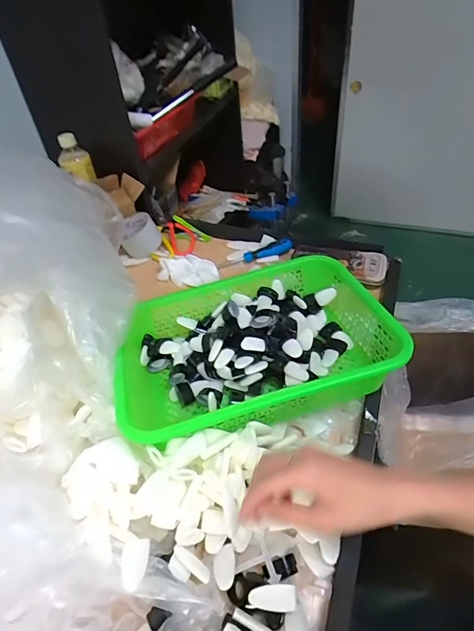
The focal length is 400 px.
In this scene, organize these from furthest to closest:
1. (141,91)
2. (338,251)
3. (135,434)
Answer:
(141,91) > (338,251) > (135,434)

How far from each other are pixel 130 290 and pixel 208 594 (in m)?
0.370

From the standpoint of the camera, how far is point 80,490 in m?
0.415

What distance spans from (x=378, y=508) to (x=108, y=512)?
0.261 m

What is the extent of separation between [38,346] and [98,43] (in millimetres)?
648

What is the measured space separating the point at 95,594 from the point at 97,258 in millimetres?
357

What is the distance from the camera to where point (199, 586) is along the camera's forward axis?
0.390 m

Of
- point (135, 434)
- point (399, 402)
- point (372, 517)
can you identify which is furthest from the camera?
point (399, 402)

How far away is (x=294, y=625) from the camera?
377mm

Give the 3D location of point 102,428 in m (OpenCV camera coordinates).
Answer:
(-0.155, 0.130, 0.460)

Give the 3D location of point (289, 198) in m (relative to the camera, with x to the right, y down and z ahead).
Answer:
(0.222, -0.498, 1.708)

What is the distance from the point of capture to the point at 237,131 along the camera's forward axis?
1.497 m

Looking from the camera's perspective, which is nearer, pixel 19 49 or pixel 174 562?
pixel 174 562

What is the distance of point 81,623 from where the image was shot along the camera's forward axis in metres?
0.382

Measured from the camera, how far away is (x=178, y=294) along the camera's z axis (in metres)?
0.635

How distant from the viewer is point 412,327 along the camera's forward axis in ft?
2.335

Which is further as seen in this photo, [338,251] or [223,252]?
[223,252]

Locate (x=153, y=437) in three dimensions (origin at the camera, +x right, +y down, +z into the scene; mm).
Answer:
(-90, 131, 431)

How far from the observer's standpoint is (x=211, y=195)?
163.6cm

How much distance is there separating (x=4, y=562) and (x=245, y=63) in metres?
1.859

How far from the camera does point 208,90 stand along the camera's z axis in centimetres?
129.3

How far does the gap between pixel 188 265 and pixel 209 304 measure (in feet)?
0.565
